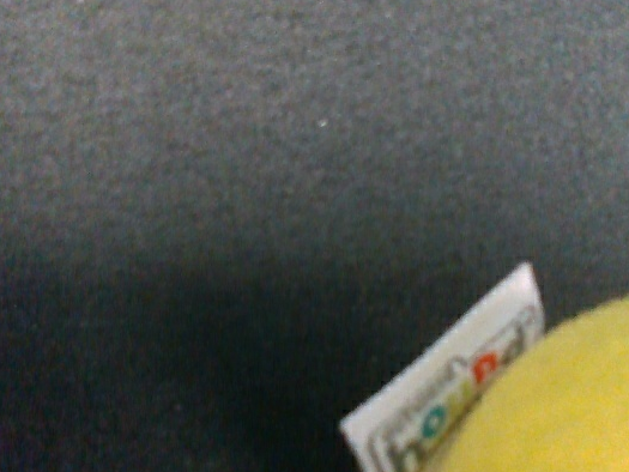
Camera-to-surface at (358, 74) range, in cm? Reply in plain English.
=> The surface at (358, 74) sits about 10 centimeters away.
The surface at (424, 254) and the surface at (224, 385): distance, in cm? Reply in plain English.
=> They're about 3 centimeters apart.
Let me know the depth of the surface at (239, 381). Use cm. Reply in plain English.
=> I'd estimate 10 centimeters.
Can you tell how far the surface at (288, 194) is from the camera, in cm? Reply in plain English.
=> Estimated at 10 centimeters.
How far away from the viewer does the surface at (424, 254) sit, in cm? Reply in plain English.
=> About 9 centimeters from the camera.
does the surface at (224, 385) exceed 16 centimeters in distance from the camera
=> Nope
